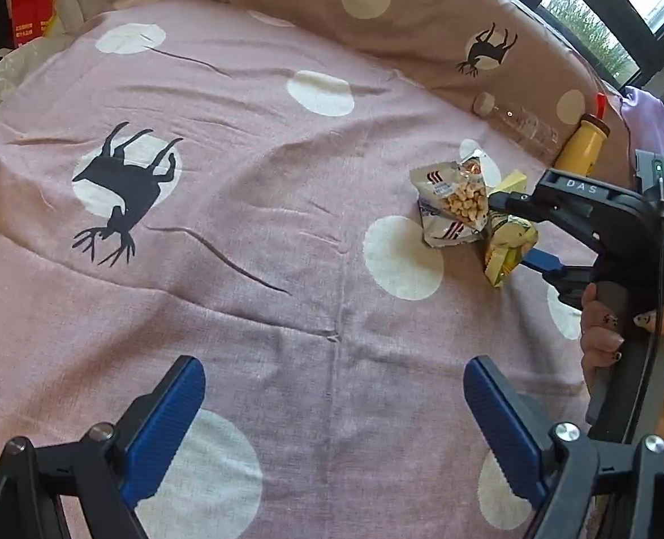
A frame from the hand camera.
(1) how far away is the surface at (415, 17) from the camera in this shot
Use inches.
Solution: ~15.6 in
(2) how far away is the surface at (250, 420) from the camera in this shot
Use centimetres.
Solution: ~15.2 cm
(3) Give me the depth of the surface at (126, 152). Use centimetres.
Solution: ~18.8 cm
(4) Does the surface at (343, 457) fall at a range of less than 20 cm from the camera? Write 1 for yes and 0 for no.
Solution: 1
